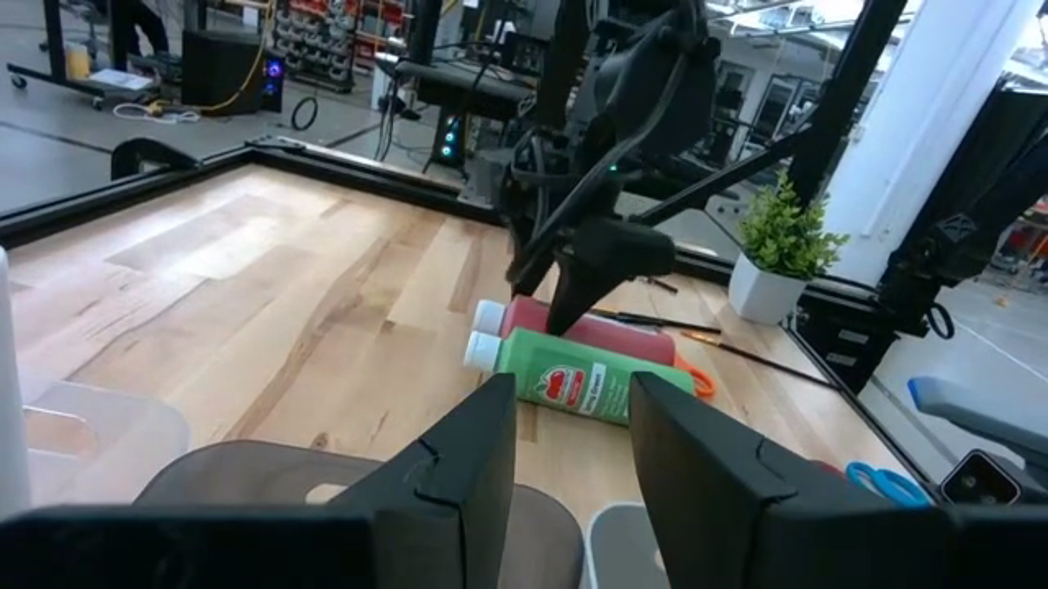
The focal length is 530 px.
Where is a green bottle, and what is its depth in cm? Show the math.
Pixel: (573, 375)
Endpoints: (568, 411), (585, 346)
Span in the image = √((585 − 568)² + (411 − 346)²) = 67 px
True span ≈ 4.8 cm
Depth = focal length × true span ÷ span in the image = 530 × 4.8 ÷ 67 = 38.0 cm
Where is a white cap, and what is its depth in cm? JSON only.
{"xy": [482, 349], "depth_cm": 37.4}
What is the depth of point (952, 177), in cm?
341.4
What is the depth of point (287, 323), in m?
0.398
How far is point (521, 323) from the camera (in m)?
0.388
